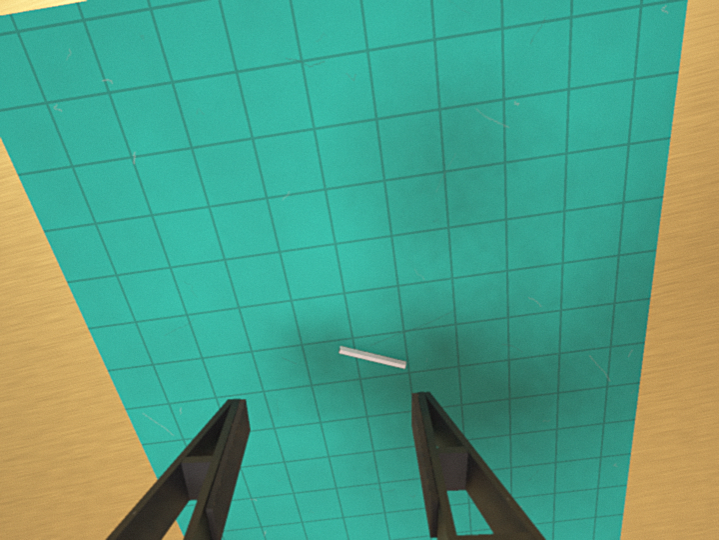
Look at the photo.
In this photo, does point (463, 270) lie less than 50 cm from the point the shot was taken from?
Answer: Yes.
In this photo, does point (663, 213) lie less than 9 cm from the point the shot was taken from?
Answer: No.
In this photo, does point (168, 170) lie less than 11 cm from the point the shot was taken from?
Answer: No.
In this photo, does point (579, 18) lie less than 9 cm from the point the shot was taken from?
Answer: No.
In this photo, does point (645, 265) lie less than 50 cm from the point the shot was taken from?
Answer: Yes.
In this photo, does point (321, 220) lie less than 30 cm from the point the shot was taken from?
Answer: Yes.
